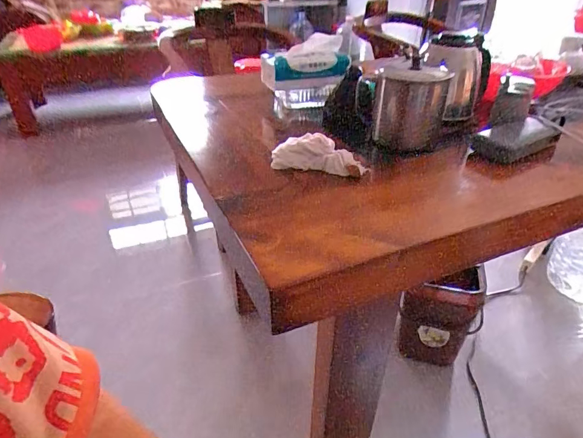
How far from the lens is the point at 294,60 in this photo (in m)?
0.847

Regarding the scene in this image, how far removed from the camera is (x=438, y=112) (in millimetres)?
695

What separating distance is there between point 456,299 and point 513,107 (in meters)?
0.494

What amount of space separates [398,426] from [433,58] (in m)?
0.917

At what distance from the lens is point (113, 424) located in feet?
0.989

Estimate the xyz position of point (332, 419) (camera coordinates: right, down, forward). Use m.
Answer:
(0.089, 0.428, 0.876)

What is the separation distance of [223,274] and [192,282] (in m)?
0.119

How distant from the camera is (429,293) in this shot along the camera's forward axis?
1.030 meters

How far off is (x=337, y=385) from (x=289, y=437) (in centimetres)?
41.3

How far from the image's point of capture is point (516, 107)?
737 mm

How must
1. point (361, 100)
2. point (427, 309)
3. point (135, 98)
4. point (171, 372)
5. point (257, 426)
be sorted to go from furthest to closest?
point (135, 98) → point (171, 372) → point (257, 426) → point (427, 309) → point (361, 100)

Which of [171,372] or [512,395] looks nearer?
[512,395]

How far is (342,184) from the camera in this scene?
59.9cm

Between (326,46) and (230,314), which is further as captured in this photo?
(230,314)

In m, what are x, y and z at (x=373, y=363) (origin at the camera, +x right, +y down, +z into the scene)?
(0.161, 0.284, 0.807)

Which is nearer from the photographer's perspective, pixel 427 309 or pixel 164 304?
pixel 427 309

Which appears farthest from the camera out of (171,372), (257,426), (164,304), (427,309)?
(164,304)

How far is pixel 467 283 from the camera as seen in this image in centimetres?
98.7

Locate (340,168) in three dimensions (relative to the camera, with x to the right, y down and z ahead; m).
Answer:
(0.074, -0.075, 0.611)

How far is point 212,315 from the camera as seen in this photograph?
1.434 m

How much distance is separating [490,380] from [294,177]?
94.8 centimetres

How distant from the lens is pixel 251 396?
124.8 cm

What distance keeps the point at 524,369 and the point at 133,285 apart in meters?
1.330
